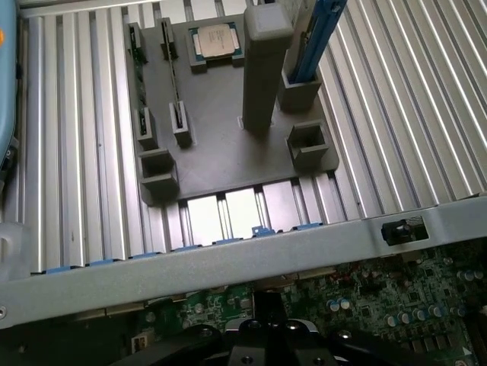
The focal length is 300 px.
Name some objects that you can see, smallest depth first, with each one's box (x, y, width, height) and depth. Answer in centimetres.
translucent plastic part: [0, 223, 31, 60], 15.6 cm
blue plastic tool: [290, 0, 57, 83], 22.3 cm
green circuit board: [137, 242, 350, 124], 26.1 cm
silver CPU chip: [193, 24, 47, 34], 34.5 cm

